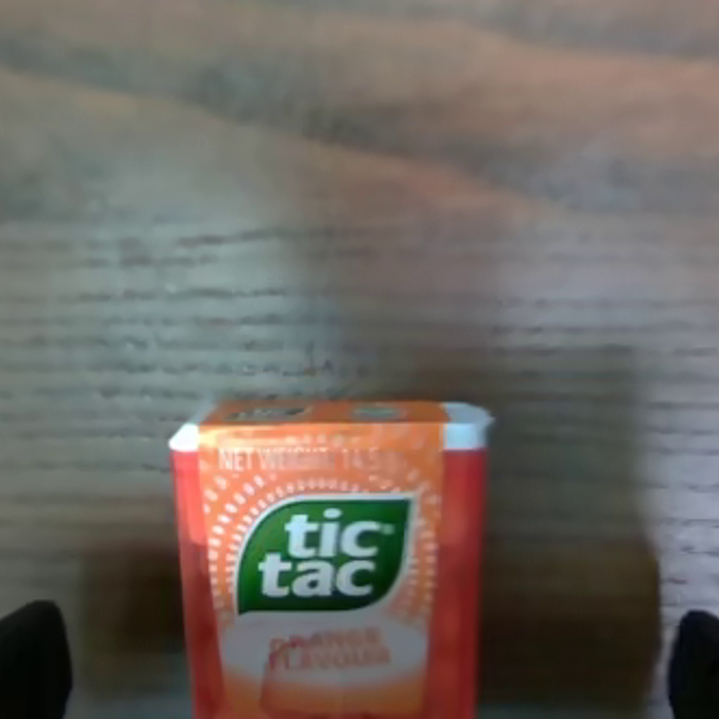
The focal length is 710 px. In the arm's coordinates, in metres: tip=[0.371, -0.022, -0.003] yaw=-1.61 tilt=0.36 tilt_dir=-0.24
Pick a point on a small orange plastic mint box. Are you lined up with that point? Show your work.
Small orange plastic mint box: at (333, 576)
Where the gripper would land: (355, 653)
Offset right in the picture ≈ -0.003 m
Offset up in the picture ≈ 0.016 m
Picture right, in the arm's axes = (cos(yaw), sin(yaw)) = (cos(-1.61), sin(-1.61)) = (-0.039, -0.999)
Picture up, in the arm's axes = (-sin(yaw), cos(yaw)) = (0.999, -0.039)
Move = offset right × picture right + offset up × picture up = -0.003 × (-0.039, -0.999) + 0.016 × (0.999, -0.039) = (0.016, 0.002) m
Target = tip + move = (0.371, -0.022) + (0.016, 0.002) = (0.387, -0.020) m
Distance to move = √(0.016² + 0.002²) = 0.016 m
Lined up (within 0.02 m)? 0.016 < 0.02, so yes
